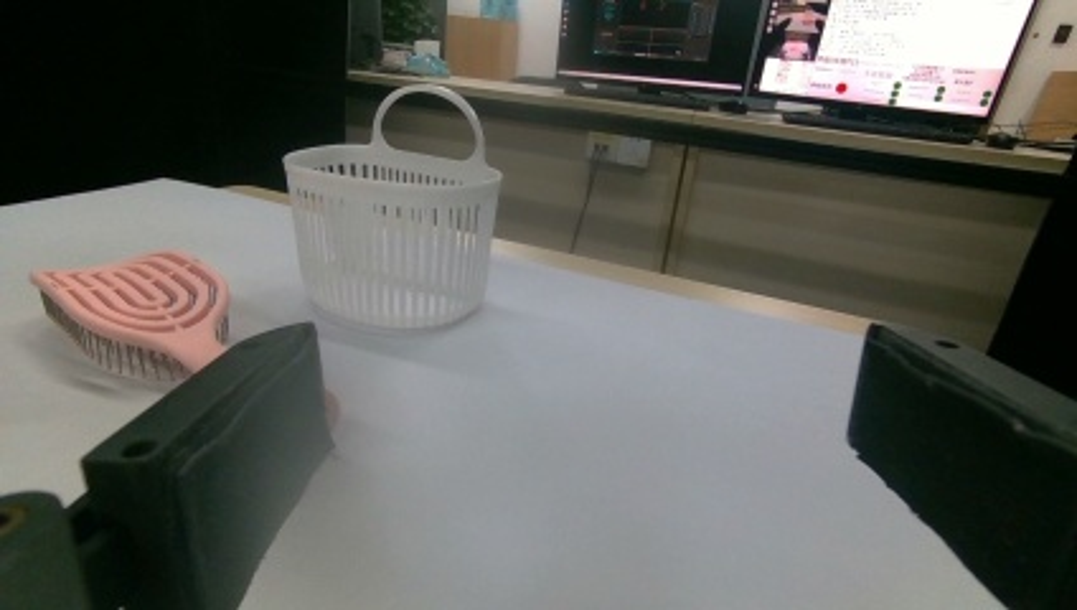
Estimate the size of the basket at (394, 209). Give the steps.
Actual size ≈ 12.5 cm
Edges: (296, 225), (497, 194)
Size in pixels = √((497 - 296)² + (225 - 194)²) = 203 px
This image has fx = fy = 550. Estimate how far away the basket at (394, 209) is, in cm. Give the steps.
Distance = focal length · actual size / size in pixels = 550 · 12.5 / 203 = 33.9 cm
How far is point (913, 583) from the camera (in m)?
0.20
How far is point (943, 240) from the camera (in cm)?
132.5
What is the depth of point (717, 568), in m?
0.20
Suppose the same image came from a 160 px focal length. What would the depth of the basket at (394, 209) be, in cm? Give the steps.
Distance = focal length · actual size / size in pixels = 160 · 12.5 / 203 = 9.9 cm
